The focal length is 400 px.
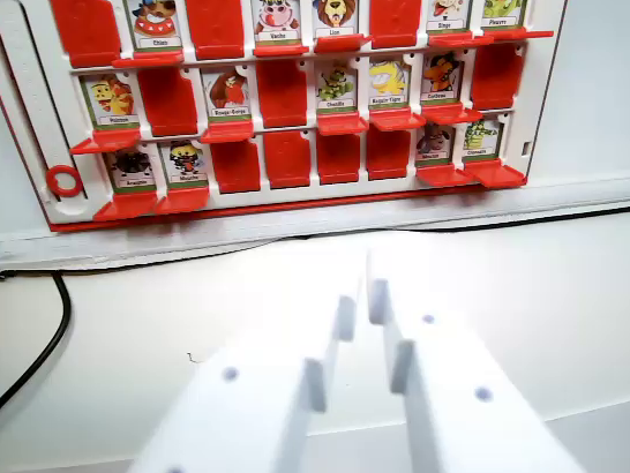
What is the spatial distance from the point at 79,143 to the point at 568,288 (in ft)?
1.074

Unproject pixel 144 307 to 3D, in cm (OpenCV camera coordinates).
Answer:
(-11.0, 4.6, 26.2)

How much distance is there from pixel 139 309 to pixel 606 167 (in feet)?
1.118

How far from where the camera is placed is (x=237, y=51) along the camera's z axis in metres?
0.212

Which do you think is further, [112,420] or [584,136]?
[584,136]

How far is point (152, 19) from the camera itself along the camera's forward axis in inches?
8.08

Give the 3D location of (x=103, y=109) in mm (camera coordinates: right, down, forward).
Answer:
(-119, -72, 225)

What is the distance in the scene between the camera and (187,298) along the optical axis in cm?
26.5

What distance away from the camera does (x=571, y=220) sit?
293 millimetres

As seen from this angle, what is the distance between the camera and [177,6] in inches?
7.91

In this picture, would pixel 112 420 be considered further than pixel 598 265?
No

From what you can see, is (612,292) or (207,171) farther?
(612,292)

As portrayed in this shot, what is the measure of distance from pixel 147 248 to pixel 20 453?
13.5 centimetres

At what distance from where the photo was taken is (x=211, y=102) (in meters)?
0.232

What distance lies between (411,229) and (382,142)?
0.068 meters

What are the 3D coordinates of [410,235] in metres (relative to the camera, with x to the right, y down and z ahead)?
(0.068, 0.000, 0.283)

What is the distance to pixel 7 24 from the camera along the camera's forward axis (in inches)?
7.70

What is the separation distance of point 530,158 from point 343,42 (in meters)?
0.149

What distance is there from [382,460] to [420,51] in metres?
0.242

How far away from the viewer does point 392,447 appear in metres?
0.247

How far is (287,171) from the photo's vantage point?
25.1 cm
